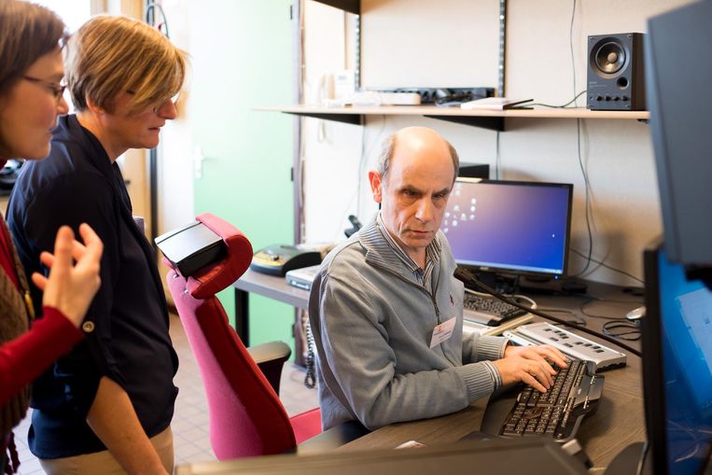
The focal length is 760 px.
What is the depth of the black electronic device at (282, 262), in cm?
280.7
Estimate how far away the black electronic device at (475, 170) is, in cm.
270.9
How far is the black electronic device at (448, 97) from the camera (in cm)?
288.1
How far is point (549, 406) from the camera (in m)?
1.47
